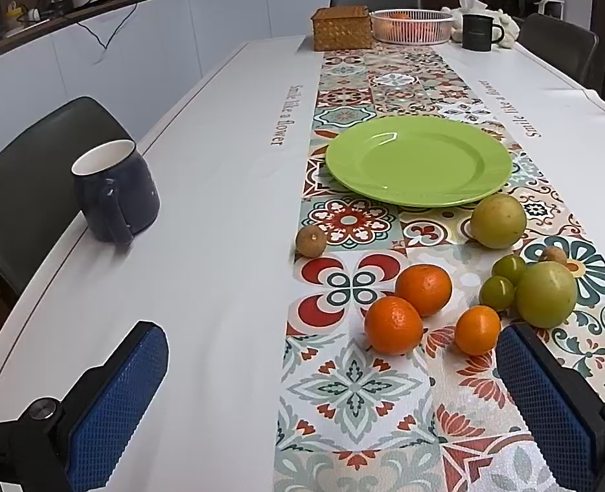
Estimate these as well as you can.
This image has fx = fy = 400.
Query: which of point (315, 431) and point (134, 97) does the camera see from farther away
Result: Point (134, 97), by depth.
Query: I wonder if point (256, 194) is further away from the camera than point (381, 424).
Result: yes
Query: What's the distance to point (583, 199) from the camera position?
Result: That's 37 centimetres.
Query: Between point (583, 199) and point (315, 431), how far is it?
Result: Somewhere around 38 centimetres.
Query: Say the depth of point (362, 150).
Result: Roughly 48 centimetres from the viewpoint.
